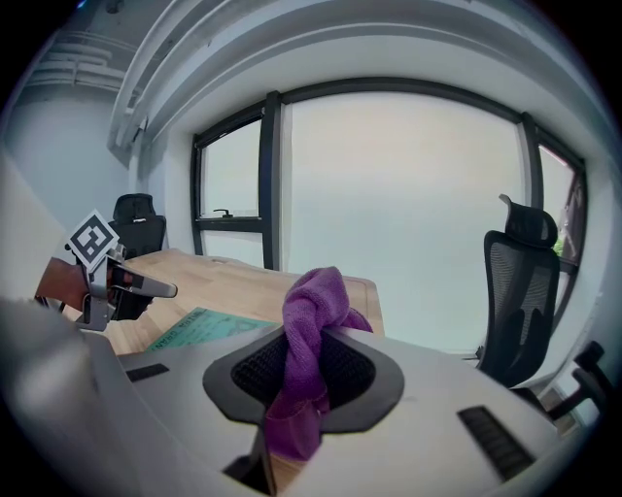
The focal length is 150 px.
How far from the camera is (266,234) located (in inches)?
34.98

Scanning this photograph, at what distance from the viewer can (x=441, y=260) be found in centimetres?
62.0

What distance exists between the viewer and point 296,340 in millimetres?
86

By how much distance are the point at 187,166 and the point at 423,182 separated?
1723 millimetres

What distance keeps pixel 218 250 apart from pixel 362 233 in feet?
3.797

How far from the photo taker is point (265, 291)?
0.386 m

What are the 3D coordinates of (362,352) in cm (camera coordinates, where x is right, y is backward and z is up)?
(2.6, -6.5, -5.0)

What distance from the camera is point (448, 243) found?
1.913 ft

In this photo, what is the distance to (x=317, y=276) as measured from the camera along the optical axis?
110 mm

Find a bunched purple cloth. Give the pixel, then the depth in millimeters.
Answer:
(312,348), 90 millimeters

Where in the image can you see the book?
[199, 328]

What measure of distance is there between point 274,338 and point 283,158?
96.3 cm

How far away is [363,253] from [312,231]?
1.063 ft

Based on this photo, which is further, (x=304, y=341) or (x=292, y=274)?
(x=292, y=274)

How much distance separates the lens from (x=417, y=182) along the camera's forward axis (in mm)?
573

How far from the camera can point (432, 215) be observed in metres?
0.585

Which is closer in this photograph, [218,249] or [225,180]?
[225,180]

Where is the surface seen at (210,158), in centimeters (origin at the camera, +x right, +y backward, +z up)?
(-85.8, -95.9, 81.3)

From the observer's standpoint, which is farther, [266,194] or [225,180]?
[225,180]
